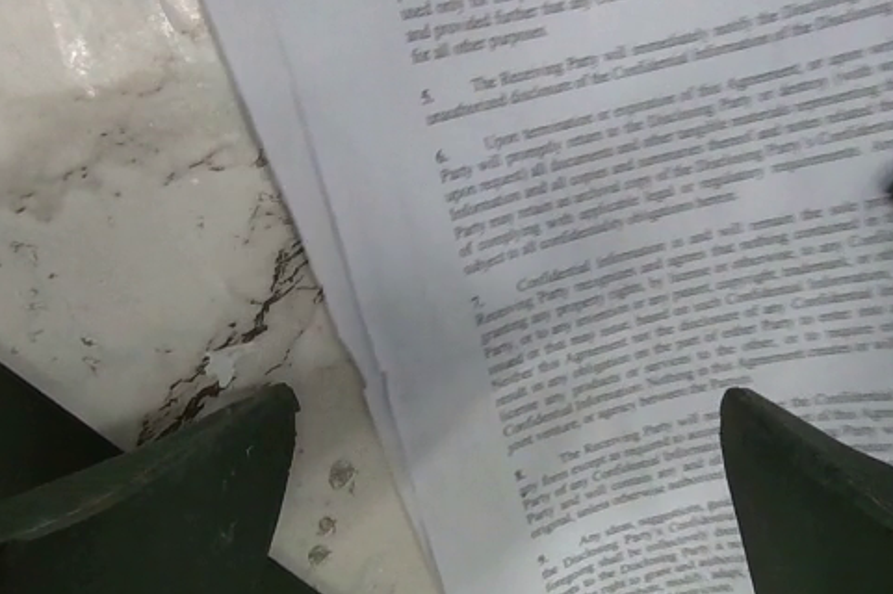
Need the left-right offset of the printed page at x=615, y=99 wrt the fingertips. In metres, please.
Should be 0.026 metres right.
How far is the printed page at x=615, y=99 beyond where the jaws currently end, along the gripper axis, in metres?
About 0.073 metres, forward only.
